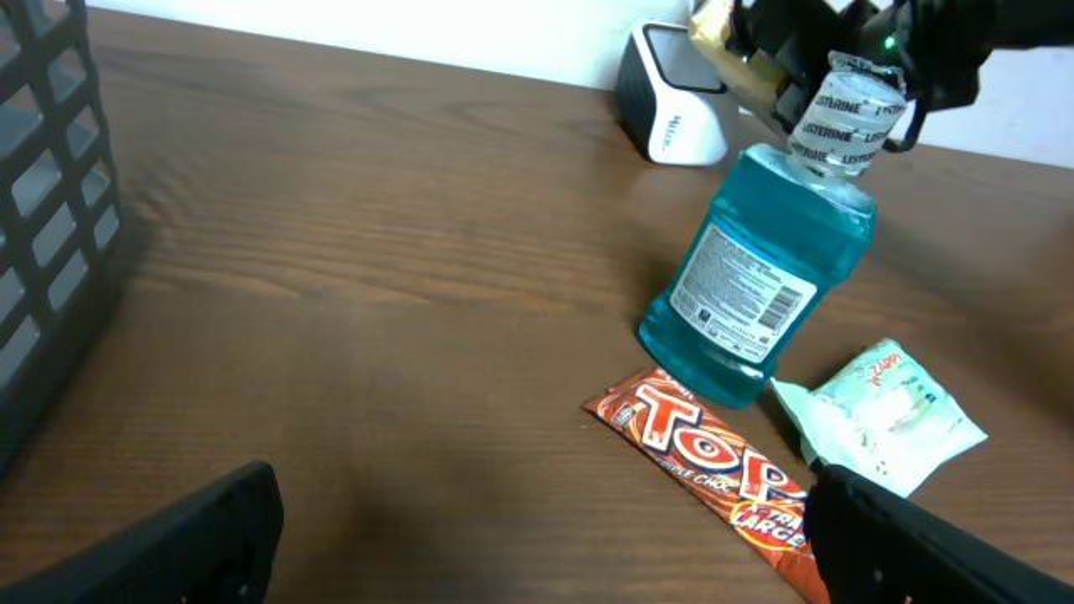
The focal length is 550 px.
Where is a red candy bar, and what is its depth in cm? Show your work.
Pixel: (658, 413)
Edges: (705, 504), (752, 449)
Size in pixels = sqrt((752 - 705)^2 + (504 - 449)^2) = 72 px
True size: about 3.5 cm
Distance = focal length * true size / size in pixels = 550 * 3.5 / 72 = 26.7 cm
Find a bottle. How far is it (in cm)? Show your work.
Pixel: (784, 235)
Edges: (721, 188), (849, 273)
Size in pixels = sqrt((849 - 721)^2 + (273 - 188)^2) = 154 px
True size: about 6.8 cm
Distance = focal length * true size / size in pixels = 550 * 6.8 / 154 = 24.3 cm
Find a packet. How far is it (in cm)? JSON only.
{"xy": [881, 421], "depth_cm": 29.0}
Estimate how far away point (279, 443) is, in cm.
23.5
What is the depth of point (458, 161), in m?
0.43
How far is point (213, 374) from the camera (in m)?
0.25
